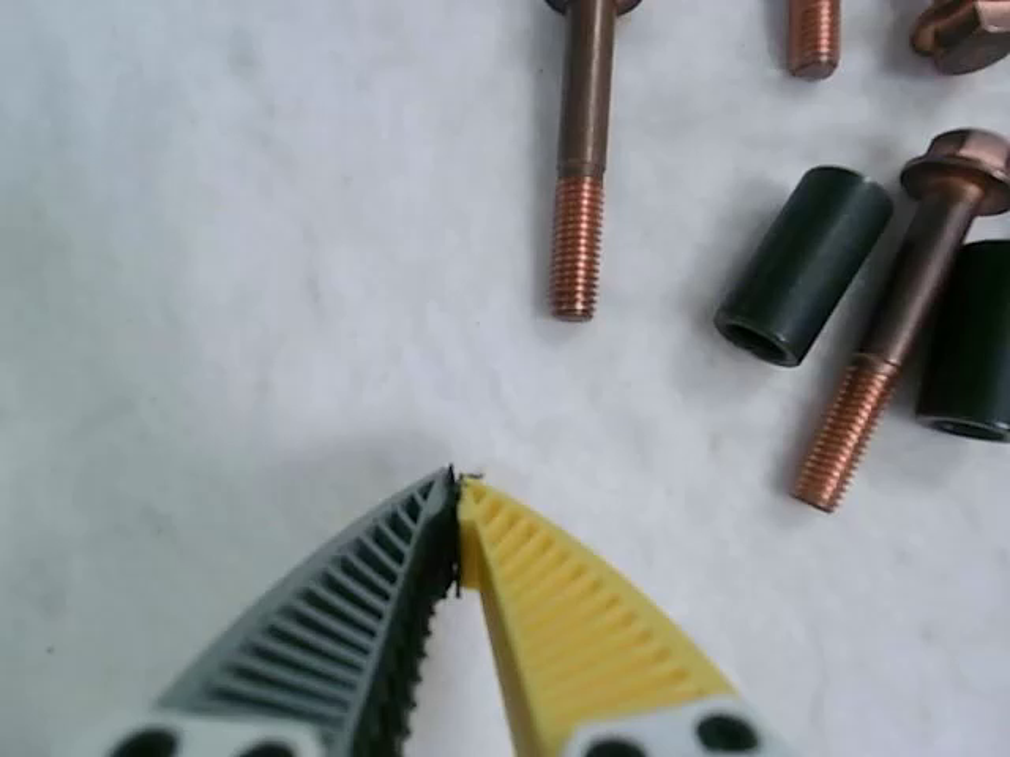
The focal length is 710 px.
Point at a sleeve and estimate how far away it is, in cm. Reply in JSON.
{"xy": [804, 265], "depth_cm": 13.0}
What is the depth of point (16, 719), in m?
0.139
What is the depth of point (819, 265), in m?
0.130
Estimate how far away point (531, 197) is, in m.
0.149
